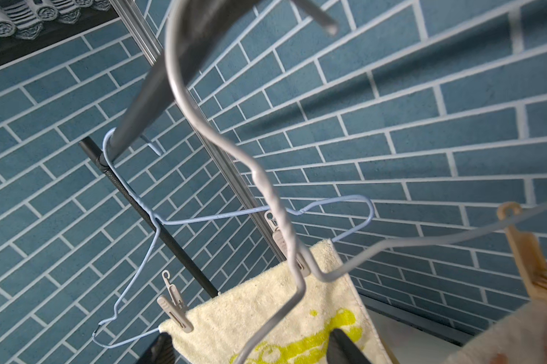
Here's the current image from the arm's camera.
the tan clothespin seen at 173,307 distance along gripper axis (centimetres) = 15.0
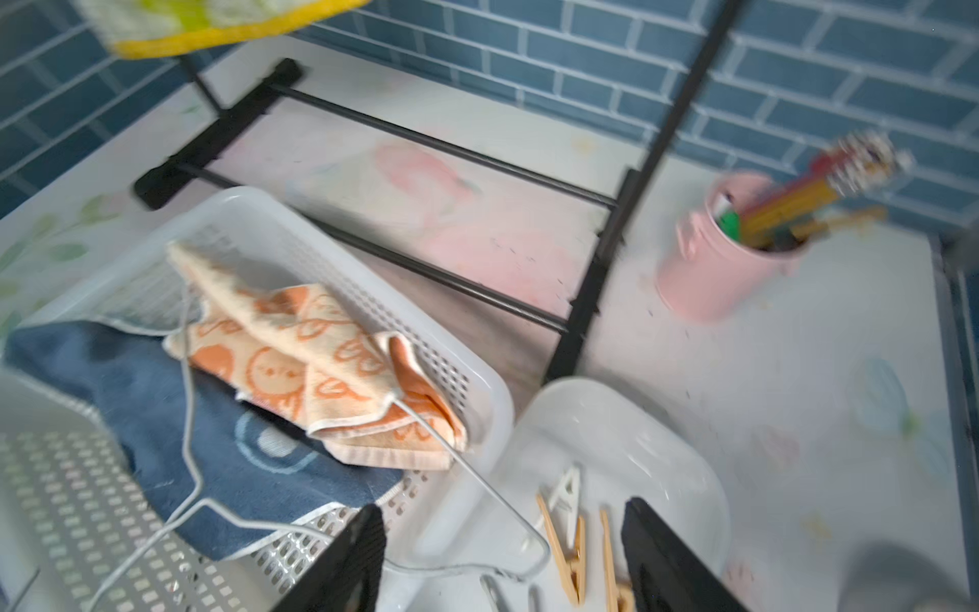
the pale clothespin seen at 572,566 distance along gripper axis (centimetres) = 10.3
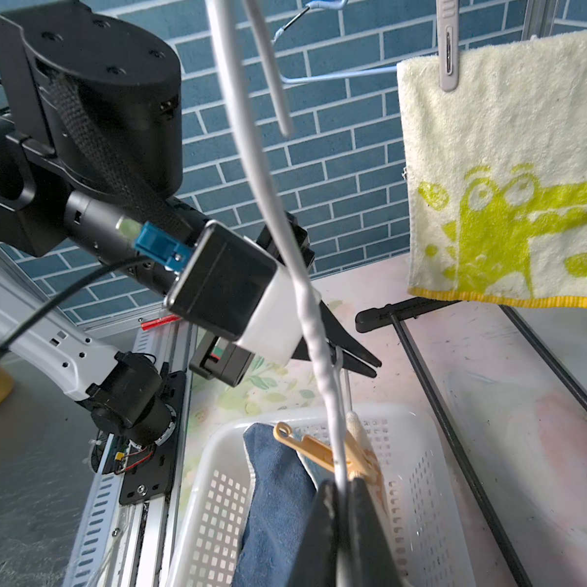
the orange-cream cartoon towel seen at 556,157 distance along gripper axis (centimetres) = 24.8
